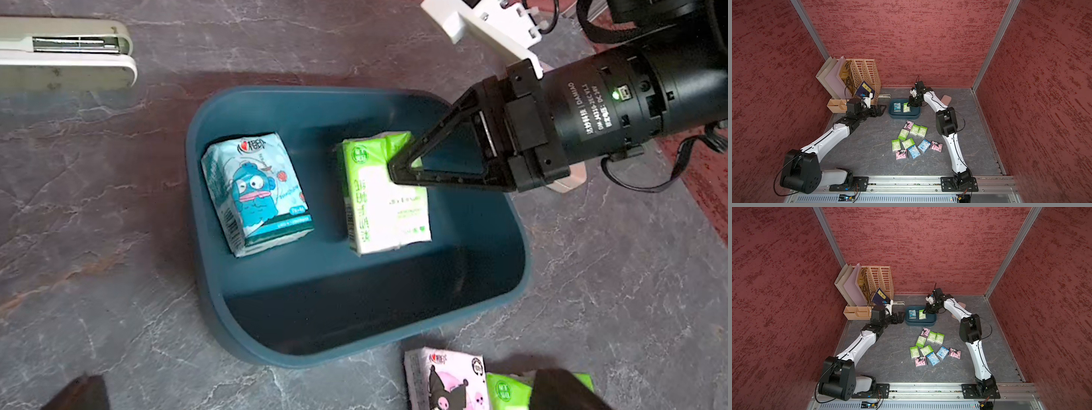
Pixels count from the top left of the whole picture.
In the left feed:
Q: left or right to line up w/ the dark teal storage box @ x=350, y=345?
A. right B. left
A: A.
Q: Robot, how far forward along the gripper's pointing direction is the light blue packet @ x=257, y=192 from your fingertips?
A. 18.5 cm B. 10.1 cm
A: A.
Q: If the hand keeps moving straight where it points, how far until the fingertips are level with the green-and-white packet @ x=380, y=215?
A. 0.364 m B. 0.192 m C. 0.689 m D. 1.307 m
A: B.
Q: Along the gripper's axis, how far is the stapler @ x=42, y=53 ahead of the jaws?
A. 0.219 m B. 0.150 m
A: A.
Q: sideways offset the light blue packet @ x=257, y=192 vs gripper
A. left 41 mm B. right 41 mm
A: A.
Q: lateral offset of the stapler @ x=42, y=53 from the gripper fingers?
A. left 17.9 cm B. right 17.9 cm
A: A.
